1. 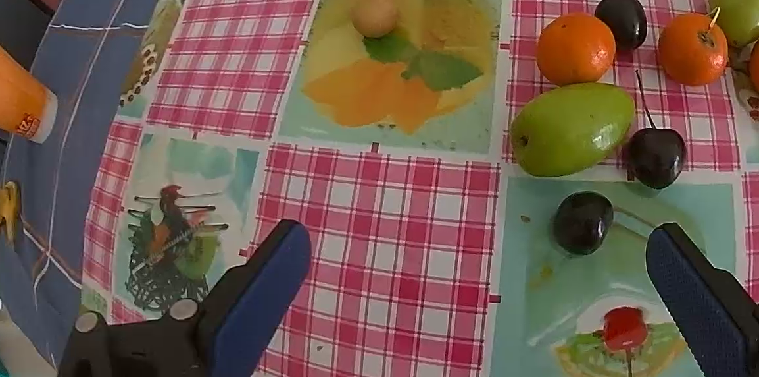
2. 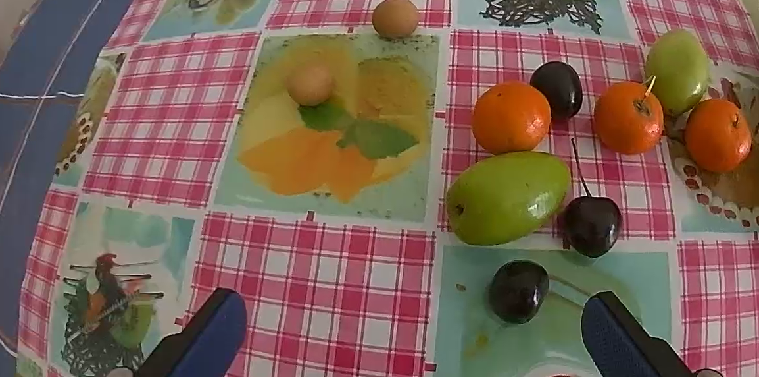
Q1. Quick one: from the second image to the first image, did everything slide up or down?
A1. Up

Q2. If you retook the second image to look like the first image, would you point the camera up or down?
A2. Down

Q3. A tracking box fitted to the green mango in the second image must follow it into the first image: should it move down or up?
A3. Up

